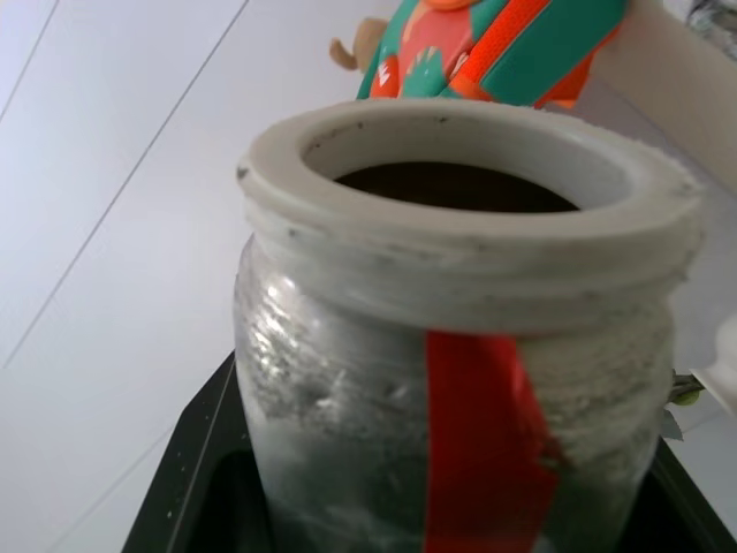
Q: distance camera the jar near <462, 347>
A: 5.6 cm
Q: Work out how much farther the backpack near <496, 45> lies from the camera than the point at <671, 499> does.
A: 15.6 cm
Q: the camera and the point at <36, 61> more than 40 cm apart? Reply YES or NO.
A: YES
